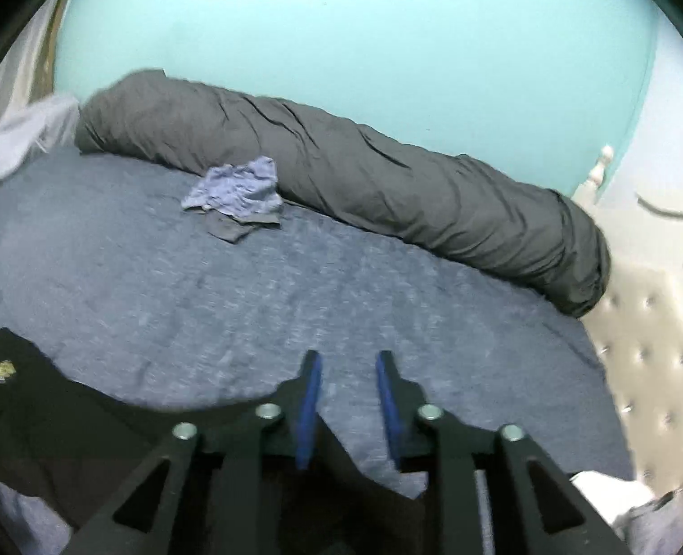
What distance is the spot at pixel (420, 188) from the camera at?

around 59.3 cm

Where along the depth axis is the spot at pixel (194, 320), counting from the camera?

around 33.1 cm

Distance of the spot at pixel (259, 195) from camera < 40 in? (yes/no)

yes

